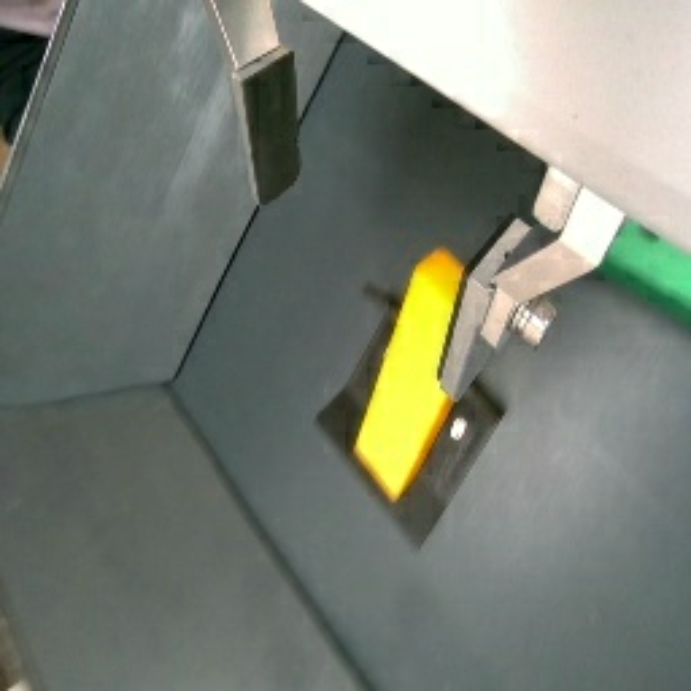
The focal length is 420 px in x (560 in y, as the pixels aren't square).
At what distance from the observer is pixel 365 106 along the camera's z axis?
0.41 m

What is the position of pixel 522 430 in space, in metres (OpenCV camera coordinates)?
(0.149, 0.051, 0.338)

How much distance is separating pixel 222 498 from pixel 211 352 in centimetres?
12.1

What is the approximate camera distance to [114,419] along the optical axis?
1.561ft

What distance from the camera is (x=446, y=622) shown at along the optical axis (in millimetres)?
358

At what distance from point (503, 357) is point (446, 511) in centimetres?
10.9

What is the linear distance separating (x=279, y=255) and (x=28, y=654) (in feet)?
1.16

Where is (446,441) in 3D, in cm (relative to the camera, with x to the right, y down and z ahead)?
(9.2, 6.1, 35.6)

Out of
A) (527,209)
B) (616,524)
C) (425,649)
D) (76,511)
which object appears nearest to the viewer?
(616,524)

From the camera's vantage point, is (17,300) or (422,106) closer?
(422,106)

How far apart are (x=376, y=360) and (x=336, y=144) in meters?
0.17

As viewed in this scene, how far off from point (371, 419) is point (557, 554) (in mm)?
164

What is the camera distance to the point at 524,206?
13.51 inches

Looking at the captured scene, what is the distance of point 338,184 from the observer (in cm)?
41.5

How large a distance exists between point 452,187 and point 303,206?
149mm

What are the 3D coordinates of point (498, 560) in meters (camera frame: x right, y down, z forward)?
(0.131, 0.132, 0.342)

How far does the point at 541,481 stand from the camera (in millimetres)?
331

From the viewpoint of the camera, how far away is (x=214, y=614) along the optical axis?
0.39 meters

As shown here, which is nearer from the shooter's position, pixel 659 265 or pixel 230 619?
pixel 659 265

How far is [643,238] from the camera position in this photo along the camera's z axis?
0.873 feet

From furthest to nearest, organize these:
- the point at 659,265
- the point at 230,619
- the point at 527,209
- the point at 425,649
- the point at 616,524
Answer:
the point at 230,619 → the point at 425,649 → the point at 527,209 → the point at 616,524 → the point at 659,265

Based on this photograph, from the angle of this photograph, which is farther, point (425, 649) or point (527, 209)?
point (425, 649)

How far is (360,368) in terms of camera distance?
391mm
